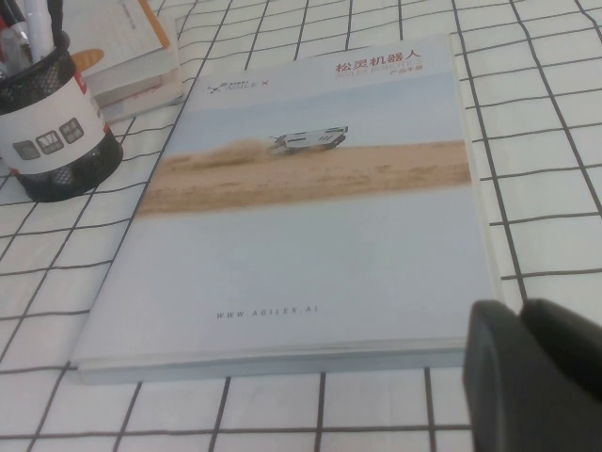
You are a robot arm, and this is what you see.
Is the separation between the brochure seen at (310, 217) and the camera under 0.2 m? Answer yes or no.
No.
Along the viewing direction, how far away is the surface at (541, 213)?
305 mm.
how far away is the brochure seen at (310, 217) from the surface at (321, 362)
102 mm.
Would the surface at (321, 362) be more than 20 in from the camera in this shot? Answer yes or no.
No.
